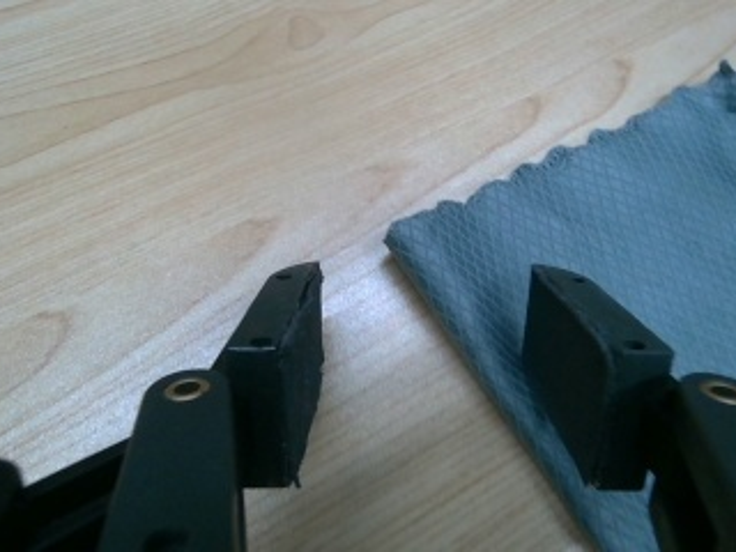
Prompt: From the camera, how far is the cloth seen at (695,231), in millimeters? Return JSON.
Response: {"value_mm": 124}

Prompt: Estimate depth: pixel (136,281). Give it in millimeters. Return JSON.
Response: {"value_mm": 117}

Prompt: What's the 3D distance pixel (309,217) to the cloth seen at (695,231), in millimeters? Return JSON.
Response: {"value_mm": 98}

Prompt: Give the depth of pixel (281,134) relative to the camera. Give it in millimeters. Return JSON.
Response: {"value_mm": 137}

Prompt: What's the distance from my viewpoint to pixel (309,217), in millimeters? Return JSON.
Response: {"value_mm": 125}

